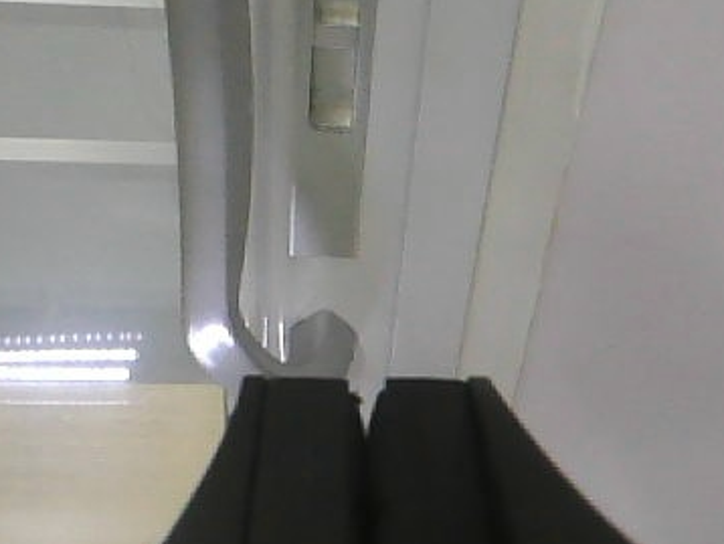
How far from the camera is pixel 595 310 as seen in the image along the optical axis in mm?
455

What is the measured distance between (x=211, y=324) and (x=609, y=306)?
191mm

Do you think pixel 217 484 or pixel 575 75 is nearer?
pixel 217 484

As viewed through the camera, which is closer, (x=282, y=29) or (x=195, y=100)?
(x=195, y=100)

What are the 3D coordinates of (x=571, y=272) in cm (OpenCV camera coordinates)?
(9.2, 0.0, 44.0)

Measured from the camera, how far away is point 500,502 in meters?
0.091

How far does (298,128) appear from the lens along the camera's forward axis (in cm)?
36.6

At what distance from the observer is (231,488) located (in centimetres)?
9.3

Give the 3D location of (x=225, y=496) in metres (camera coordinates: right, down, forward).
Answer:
(-0.012, 0.020, 0.092)

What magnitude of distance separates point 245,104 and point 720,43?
17.9 cm

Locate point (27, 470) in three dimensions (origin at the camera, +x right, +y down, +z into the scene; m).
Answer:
(-0.332, 0.196, 1.024)

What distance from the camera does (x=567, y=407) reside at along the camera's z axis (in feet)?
1.660

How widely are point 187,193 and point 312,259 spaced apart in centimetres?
9.4

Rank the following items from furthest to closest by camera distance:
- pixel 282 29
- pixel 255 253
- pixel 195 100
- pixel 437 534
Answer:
pixel 255 253 > pixel 282 29 > pixel 195 100 > pixel 437 534

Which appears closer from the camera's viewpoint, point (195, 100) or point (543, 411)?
point (195, 100)

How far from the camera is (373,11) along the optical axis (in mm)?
336

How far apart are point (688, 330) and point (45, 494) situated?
0.748 metres

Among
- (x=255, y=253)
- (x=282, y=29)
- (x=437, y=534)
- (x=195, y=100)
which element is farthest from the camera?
(x=255, y=253)

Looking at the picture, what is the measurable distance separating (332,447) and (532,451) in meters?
0.019

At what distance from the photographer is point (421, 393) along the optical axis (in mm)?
110

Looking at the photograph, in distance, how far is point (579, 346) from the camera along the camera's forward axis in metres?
0.473

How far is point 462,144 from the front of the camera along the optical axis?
374mm

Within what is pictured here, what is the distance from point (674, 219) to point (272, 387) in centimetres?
33.9
